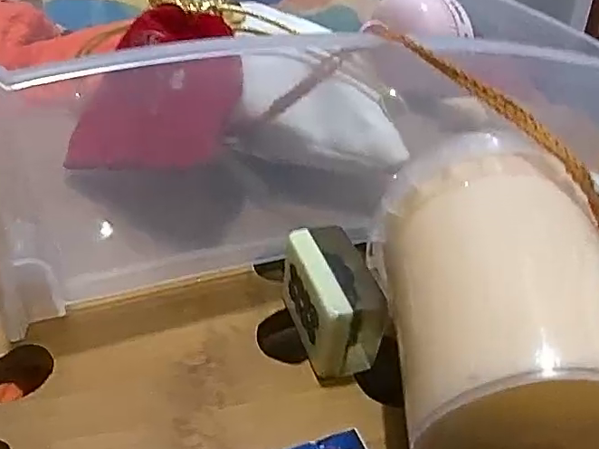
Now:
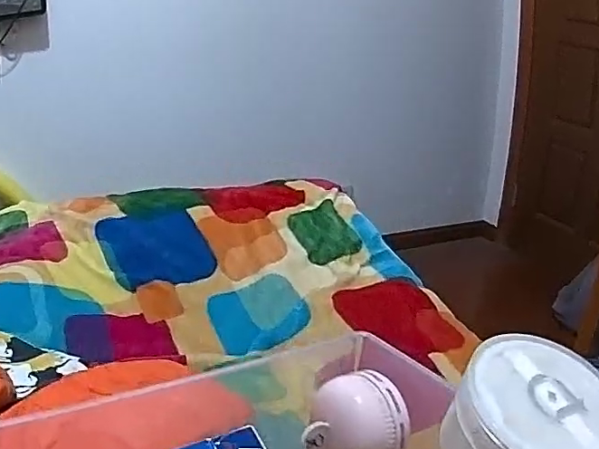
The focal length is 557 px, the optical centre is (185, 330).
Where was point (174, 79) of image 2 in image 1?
out of view
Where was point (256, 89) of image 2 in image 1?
out of view
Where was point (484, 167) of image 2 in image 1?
[569, 0]
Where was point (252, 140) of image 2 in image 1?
out of view
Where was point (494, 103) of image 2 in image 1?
out of view
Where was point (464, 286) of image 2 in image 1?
hidden
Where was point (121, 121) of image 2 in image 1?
out of view
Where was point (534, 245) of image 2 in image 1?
out of view
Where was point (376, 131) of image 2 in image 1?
out of view
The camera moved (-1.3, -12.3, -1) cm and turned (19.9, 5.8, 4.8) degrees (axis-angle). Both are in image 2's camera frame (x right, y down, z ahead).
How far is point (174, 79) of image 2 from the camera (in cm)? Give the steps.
In image 1: out of view, so can't triangulate
Depth ≈ 157.2 cm
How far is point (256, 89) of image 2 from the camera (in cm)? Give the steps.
In image 1: out of view, so can't triangulate
Depth ≈ 167.8 cm
